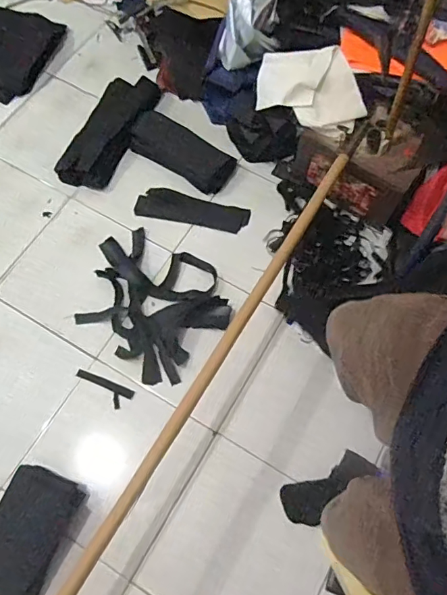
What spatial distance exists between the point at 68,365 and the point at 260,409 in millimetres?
546

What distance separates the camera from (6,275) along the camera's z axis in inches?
54.71

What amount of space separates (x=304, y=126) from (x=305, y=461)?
0.95m

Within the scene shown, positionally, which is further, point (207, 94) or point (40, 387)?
point (207, 94)

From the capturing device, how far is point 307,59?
1365 mm

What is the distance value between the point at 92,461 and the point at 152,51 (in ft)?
4.84

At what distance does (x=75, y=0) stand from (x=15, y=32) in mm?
282

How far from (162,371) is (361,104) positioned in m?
0.96

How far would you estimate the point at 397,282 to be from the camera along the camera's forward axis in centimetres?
140.0

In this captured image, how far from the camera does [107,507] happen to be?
117.5cm

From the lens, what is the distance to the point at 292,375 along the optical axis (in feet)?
4.26

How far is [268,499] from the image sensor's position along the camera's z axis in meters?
1.16

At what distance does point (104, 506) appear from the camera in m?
1.18

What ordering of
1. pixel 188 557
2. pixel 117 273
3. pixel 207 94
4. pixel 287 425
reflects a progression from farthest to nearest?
pixel 207 94, pixel 117 273, pixel 287 425, pixel 188 557

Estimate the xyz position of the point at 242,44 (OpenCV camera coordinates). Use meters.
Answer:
(0.054, -0.741, 1.351)

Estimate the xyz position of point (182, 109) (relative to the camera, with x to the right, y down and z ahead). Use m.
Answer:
(-0.143, -0.657, 1.616)

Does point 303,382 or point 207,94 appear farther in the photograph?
point 207,94

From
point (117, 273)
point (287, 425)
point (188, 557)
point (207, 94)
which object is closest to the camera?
point (188, 557)

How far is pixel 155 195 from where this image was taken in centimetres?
150.6

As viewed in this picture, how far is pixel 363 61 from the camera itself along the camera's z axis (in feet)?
4.72

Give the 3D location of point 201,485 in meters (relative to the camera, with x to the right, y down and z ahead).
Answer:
(-0.056, 0.479, 1.178)

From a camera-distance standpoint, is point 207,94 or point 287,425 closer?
point 287,425

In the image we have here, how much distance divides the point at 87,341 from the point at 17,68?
1113 millimetres
